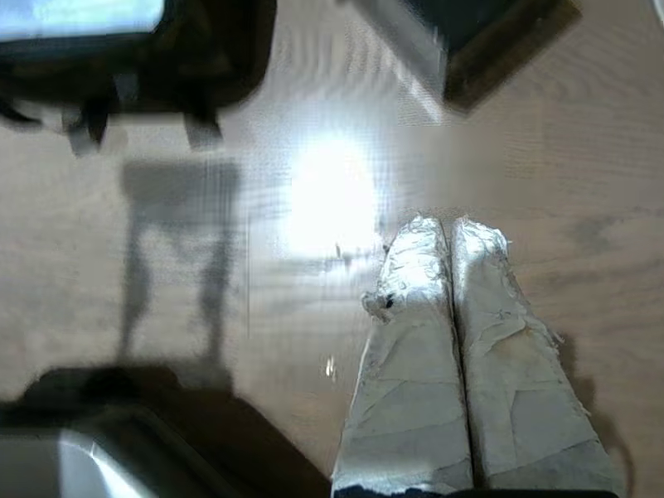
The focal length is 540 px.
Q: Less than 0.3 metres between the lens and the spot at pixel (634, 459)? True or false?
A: false
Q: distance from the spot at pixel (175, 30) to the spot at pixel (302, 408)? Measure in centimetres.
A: 38.4
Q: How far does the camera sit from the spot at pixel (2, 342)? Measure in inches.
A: 25.3
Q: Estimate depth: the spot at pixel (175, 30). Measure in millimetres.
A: 470
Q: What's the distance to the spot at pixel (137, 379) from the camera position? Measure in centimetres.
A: 61.4
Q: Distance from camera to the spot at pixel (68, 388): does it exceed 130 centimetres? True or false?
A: false
